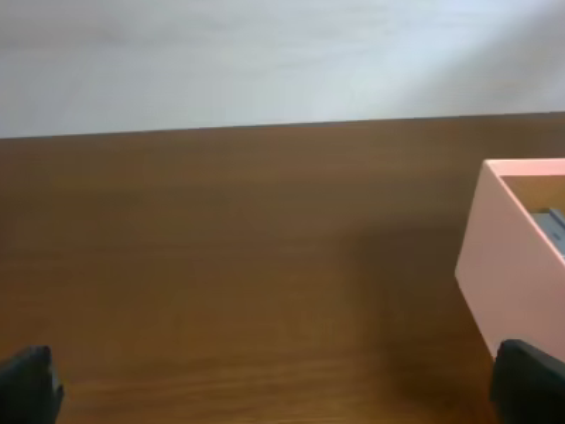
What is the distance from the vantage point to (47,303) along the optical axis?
35.1cm

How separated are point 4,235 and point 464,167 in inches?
18.73

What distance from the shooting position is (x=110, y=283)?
0.368 meters

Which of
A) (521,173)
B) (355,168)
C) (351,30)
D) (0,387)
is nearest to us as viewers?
(0,387)

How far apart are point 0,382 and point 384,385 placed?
0.821 ft

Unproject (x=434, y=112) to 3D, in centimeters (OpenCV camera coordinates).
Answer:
(20.9, -13.7, 62.8)

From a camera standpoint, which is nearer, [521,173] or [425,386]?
[425,386]

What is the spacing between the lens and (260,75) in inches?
23.09

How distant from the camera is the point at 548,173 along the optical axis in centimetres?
30.9

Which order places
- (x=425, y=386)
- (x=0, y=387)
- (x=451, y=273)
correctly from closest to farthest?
(x=0, y=387), (x=425, y=386), (x=451, y=273)

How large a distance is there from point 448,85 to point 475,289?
37.2 centimetres

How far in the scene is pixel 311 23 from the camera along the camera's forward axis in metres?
0.557

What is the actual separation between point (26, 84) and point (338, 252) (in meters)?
0.455

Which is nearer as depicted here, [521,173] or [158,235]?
[521,173]

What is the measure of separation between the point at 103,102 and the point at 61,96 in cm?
5.3

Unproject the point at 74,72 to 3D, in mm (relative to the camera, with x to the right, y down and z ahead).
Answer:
(-261, -174, 568)

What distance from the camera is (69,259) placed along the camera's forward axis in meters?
0.394

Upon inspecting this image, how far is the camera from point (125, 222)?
1.440 ft

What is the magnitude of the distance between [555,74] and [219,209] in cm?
49.4

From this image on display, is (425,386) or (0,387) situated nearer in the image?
(0,387)

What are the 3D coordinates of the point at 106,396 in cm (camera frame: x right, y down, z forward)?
(-10.9, 11.4, 28.4)

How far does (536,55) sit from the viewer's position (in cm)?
59.6

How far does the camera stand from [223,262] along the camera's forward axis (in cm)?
38.6
